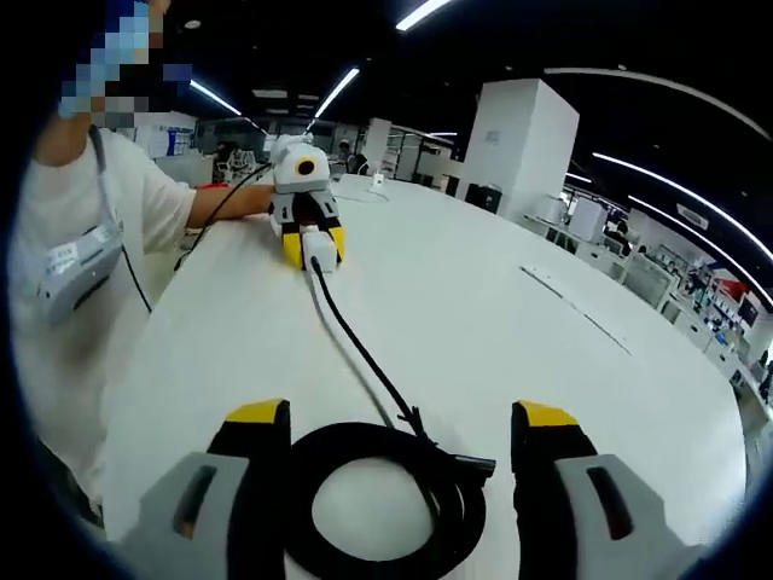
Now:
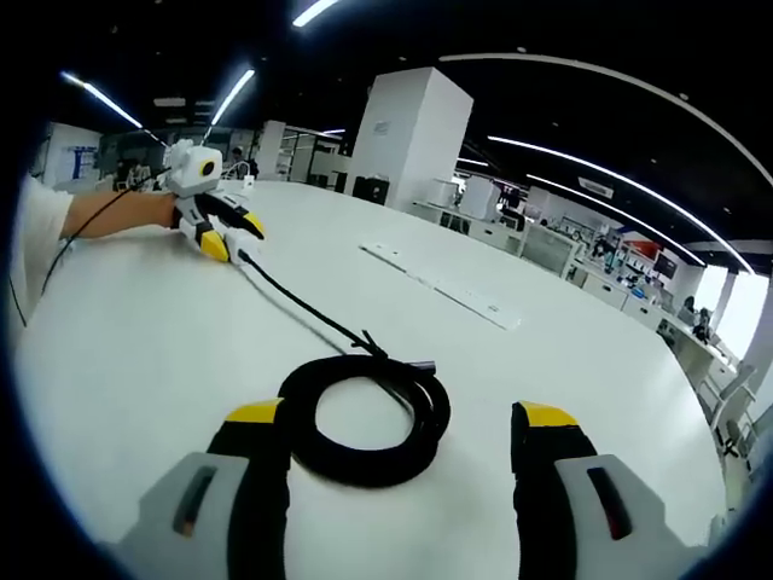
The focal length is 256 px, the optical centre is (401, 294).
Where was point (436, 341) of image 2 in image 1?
[597, 359]
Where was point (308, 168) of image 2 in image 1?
[414, 167]
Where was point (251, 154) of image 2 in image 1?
[357, 148]
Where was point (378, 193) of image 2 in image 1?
[490, 202]
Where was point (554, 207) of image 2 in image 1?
[652, 233]
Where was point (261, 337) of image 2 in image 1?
[498, 345]
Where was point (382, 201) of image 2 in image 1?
[494, 209]
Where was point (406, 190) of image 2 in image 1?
[518, 202]
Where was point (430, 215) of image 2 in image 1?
[539, 230]
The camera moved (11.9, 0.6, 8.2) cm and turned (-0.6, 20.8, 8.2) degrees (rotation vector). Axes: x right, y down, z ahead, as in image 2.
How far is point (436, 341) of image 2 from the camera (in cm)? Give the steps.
Same point in image 1: (597, 359)
Lens distortion: too large to triangulate
Estimated depth ≈ 23.5 cm
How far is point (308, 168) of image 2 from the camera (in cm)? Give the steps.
Same point in image 1: (414, 167)
Lens distortion: too large to triangulate
Estimated depth ≈ 545.2 cm
